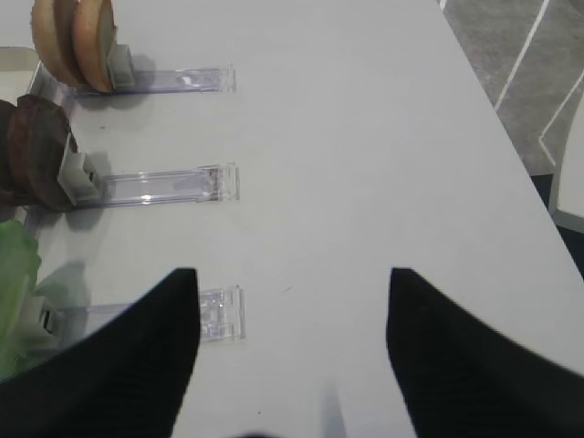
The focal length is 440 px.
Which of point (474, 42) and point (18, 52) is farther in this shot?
point (474, 42)

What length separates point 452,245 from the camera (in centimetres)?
36.3

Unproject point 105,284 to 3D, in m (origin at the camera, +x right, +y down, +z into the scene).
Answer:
(-0.135, 0.056, 0.320)

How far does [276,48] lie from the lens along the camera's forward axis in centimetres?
51.0

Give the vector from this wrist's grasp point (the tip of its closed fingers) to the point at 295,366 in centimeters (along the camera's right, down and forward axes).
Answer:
(0.1, 7.3, 17.5)

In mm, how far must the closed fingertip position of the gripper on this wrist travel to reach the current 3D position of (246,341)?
194

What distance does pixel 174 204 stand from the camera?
0.37 m

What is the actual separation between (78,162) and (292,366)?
0.695 feet

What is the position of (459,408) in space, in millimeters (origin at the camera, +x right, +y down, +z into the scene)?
(29, 36, 79)

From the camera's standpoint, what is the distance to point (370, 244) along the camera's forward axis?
0.35m

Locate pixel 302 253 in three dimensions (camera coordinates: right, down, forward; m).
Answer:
(0.006, 0.037, 0.345)

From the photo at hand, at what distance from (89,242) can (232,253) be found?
0.11m

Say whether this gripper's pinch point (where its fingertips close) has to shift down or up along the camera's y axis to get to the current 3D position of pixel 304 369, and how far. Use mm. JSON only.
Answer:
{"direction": "down", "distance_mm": 75}

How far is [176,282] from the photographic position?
10.6 centimetres

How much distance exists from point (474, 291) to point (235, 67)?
1.082 feet

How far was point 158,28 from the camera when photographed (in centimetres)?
51.9

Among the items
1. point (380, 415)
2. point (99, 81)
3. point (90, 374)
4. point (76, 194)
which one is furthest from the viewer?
point (99, 81)

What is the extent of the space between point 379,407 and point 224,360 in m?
0.10

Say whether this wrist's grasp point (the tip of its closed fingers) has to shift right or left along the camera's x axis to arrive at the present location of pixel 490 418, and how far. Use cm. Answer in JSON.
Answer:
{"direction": "right", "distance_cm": 2.9}

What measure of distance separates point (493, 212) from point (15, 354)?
1.194ft

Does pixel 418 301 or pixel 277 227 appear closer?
pixel 418 301

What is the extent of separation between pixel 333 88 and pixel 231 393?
32.1 centimetres

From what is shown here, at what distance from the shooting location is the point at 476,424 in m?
0.07

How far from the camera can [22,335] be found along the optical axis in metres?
0.26

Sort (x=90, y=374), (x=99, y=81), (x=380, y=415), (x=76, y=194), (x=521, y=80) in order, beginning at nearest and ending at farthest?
(x=90, y=374), (x=380, y=415), (x=76, y=194), (x=99, y=81), (x=521, y=80)

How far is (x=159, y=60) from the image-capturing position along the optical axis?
0.49 metres

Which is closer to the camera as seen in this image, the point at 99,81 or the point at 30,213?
the point at 30,213
